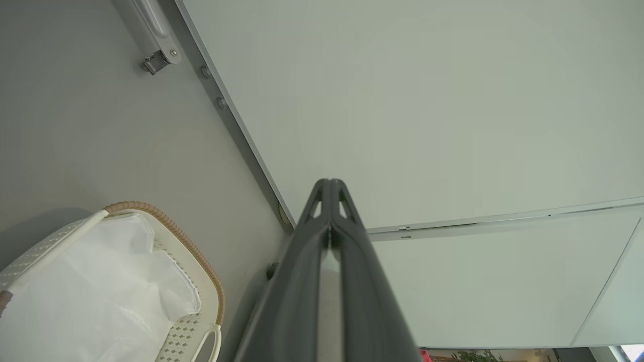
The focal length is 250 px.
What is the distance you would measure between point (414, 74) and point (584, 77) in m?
0.386

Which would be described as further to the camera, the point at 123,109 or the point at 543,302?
the point at 543,302

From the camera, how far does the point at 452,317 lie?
1.100 metres

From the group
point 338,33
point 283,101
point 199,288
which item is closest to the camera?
point 199,288

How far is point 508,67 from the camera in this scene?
551 millimetres

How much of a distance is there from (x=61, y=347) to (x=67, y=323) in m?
0.030

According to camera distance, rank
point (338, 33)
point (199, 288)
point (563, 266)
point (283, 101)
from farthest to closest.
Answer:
point (563, 266)
point (283, 101)
point (338, 33)
point (199, 288)

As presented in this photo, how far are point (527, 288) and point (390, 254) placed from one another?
1.876 ft

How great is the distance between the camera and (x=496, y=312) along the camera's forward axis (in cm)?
104.2

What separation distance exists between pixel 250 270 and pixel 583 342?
1575 millimetres

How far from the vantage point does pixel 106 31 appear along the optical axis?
19.94 inches

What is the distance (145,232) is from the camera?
369 mm

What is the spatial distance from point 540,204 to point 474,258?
29.1cm

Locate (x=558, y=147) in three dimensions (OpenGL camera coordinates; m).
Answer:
(0.628, 0.117, -0.623)

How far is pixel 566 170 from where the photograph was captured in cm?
65.4

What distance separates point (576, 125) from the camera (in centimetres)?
58.4

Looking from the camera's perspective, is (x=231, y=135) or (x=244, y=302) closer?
(x=244, y=302)

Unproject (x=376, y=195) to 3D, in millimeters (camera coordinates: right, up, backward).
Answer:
(181, -15, -831)

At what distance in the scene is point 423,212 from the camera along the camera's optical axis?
0.838m

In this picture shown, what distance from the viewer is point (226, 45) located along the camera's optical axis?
64.4 cm

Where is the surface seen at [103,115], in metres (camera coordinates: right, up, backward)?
(-0.447, 0.154, -0.474)

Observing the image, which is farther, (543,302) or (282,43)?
(543,302)

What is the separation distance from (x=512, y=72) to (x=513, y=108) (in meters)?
0.091
